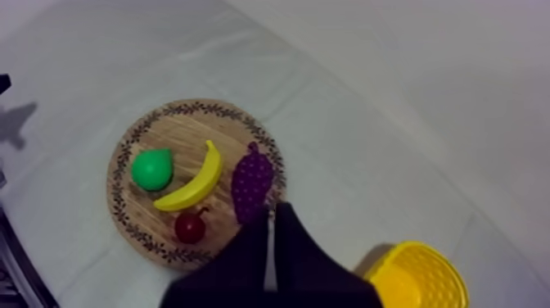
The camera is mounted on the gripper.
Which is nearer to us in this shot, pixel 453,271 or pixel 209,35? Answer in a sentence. Of the two, pixel 453,271 and pixel 209,35, the one nearest the camera is pixel 453,271.
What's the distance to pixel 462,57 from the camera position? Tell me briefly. Pixel 462,57 appears at a camera distance of 47.4cm.
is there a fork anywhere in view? No, no fork visible
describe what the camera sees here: A round wooden board with a leafy border holds toy-like fruit (a green one, a banana, a small red one and purple grapes) on a pale surface, with a yellow basket-like container at the lower right and dark gripper fingers at the bottom.
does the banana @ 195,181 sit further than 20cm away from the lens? Yep
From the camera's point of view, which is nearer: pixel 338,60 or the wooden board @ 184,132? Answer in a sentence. Of the two, pixel 338,60 and the wooden board @ 184,132, the one nearest the camera is the wooden board @ 184,132.
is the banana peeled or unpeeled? Unpeeled
